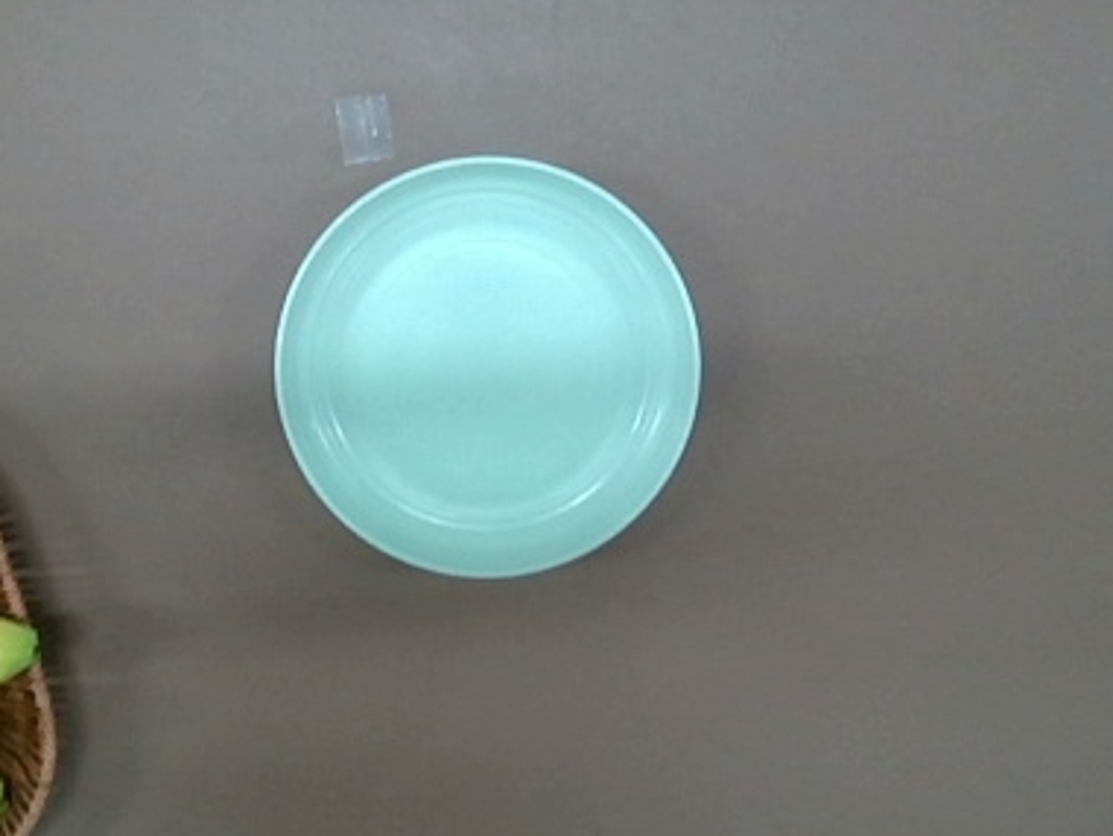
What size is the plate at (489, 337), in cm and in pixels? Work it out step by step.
Actual size ≈ 19.8 cm
Edges: (276, 368), (699, 368)
Apparent size = 699 - 276 = 423 px
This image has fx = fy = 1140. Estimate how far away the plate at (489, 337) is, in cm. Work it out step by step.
Depth = focal length · actual size / apparent size = 1140 · 19.8 / 423 = 53.4 cm
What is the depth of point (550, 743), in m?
0.599
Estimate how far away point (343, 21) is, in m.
0.513
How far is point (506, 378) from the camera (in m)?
0.547
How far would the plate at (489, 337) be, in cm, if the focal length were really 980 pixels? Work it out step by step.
Depth = focal length · actual size / apparent size = 980 · 19.8 / 423 = 45.9 cm
